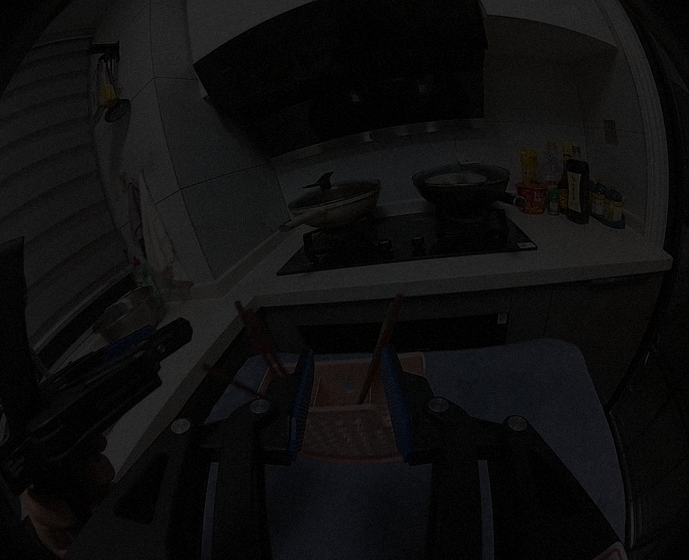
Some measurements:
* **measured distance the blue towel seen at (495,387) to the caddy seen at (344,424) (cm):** 25.4
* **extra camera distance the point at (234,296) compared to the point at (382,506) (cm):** 50.6
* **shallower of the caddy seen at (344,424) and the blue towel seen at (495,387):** caddy
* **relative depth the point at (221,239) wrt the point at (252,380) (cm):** 28.9
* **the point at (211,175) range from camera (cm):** 74.2
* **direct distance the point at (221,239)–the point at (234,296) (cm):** 20.2
